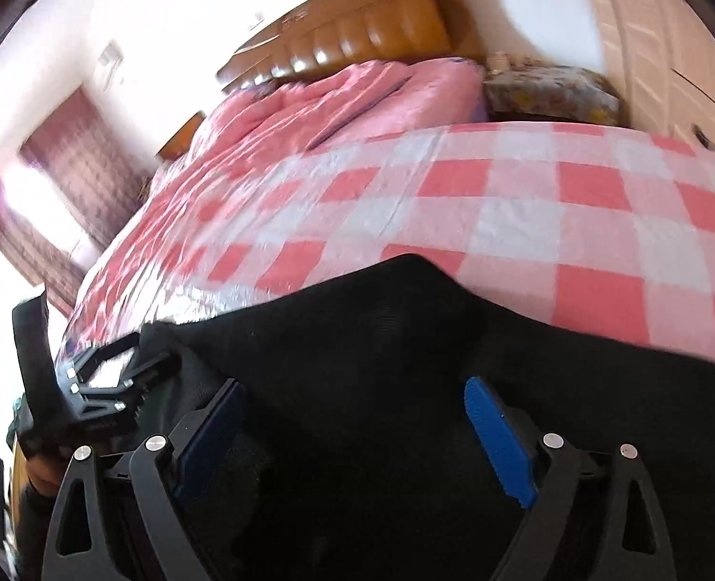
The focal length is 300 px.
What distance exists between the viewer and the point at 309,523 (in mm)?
98

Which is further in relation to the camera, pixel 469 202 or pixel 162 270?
pixel 162 270

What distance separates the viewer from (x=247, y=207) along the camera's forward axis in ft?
1.289

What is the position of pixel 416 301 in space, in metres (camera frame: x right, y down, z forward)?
(0.028, 0.005, 0.141)

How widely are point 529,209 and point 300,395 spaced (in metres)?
0.185

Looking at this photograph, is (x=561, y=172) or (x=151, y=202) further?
(x=151, y=202)

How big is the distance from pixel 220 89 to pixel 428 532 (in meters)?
2.622

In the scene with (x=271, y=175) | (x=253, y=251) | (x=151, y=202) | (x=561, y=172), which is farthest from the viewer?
(x=151, y=202)

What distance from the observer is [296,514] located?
0.100 m

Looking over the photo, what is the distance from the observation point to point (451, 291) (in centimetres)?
13.7

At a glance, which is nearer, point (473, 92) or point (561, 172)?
point (561, 172)

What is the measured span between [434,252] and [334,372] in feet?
0.328

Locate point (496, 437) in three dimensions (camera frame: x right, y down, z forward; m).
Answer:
(0.042, 0.044, 0.075)

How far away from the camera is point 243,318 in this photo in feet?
0.615

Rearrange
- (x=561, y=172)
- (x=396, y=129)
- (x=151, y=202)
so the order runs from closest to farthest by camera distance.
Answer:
1. (x=561, y=172)
2. (x=396, y=129)
3. (x=151, y=202)

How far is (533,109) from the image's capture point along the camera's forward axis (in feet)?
2.767

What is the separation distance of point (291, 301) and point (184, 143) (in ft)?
10.789

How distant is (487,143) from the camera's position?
0.782 ft

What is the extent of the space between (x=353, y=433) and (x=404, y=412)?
0.081 feet

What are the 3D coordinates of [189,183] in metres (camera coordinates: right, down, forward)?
(-0.642, -0.418, 0.955)

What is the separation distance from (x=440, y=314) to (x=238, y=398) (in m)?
0.095

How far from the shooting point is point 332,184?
1.020 feet

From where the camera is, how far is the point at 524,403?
0.095m
